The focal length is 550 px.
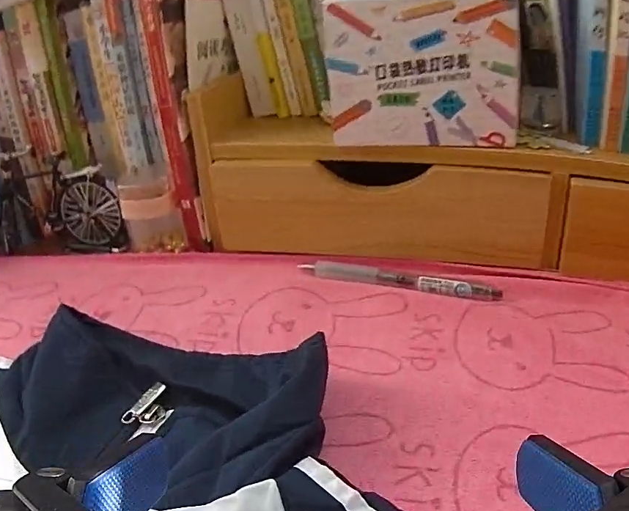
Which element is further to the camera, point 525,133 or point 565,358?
point 525,133

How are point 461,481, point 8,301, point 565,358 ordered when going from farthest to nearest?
point 8,301, point 565,358, point 461,481

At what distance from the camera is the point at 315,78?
1.331 ft

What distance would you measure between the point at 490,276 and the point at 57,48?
0.40m

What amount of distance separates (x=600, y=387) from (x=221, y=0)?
0.38m

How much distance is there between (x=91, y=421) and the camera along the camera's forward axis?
26.7 centimetres

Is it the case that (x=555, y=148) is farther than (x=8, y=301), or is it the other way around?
(x=8, y=301)

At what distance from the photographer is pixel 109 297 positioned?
1.284ft

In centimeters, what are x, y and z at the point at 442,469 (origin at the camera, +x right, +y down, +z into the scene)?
(5.8, 9.8, 23.4)

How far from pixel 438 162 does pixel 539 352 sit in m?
0.13

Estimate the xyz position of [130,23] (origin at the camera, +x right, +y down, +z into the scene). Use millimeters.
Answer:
(-145, -183, 388)

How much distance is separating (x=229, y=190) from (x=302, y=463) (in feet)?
0.74

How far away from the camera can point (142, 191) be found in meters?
0.41

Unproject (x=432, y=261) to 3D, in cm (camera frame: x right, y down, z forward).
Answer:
(8.1, 0.3, 37.1)

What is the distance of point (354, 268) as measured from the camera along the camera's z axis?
37.5cm

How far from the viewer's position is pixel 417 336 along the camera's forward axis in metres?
0.32

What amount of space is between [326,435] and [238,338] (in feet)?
0.32

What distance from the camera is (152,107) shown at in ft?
1.39

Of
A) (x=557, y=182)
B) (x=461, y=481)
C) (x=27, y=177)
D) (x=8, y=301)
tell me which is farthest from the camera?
(x=27, y=177)

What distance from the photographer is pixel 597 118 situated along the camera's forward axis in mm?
320

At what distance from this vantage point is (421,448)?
0.25 m

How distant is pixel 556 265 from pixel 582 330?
57 mm
